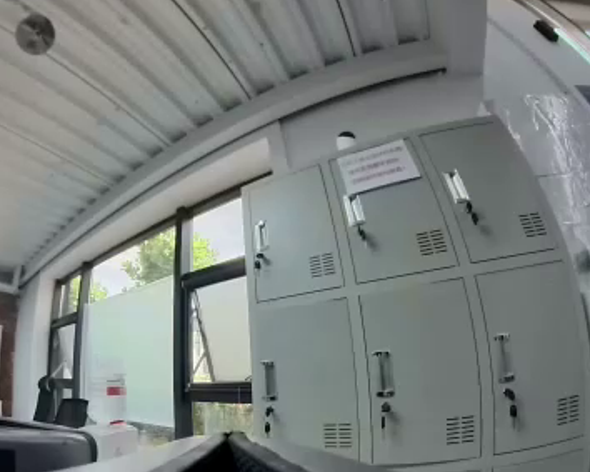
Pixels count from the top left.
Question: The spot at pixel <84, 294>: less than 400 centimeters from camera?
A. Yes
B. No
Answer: A. Yes

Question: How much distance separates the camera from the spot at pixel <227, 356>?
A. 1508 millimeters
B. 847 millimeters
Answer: A. 1508 millimeters

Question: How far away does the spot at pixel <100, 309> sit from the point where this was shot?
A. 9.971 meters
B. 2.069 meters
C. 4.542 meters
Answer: B. 2.069 meters

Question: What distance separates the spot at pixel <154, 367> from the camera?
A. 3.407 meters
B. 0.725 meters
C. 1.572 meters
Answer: C. 1.572 meters

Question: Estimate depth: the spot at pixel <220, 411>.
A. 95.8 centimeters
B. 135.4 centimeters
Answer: B. 135.4 centimeters

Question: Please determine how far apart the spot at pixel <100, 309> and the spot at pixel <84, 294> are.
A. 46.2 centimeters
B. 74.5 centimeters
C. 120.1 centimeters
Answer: A. 46.2 centimeters

